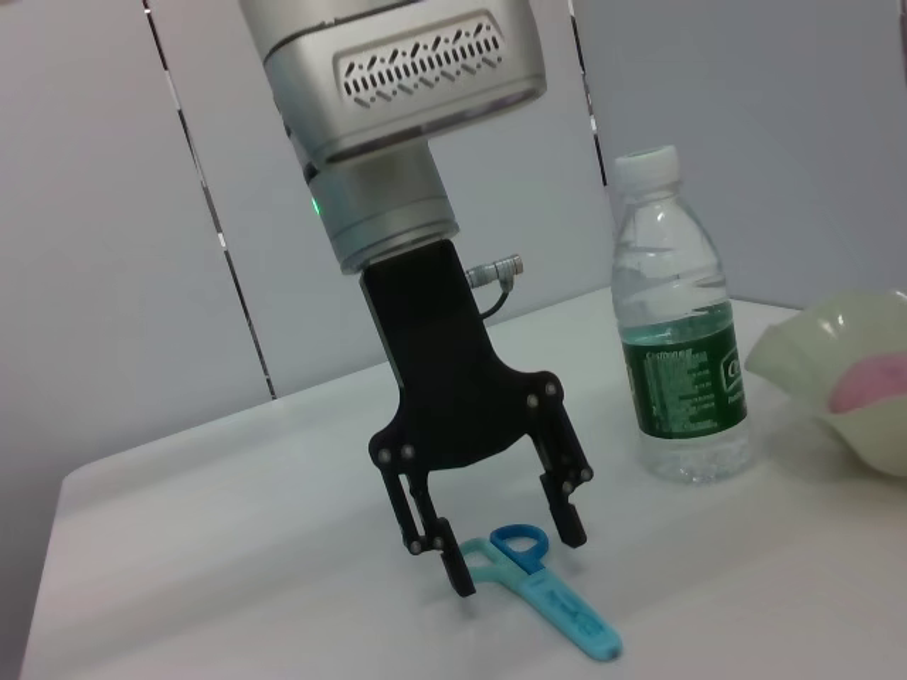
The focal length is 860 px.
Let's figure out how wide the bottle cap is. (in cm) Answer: 2 cm
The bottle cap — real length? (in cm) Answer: 3 cm
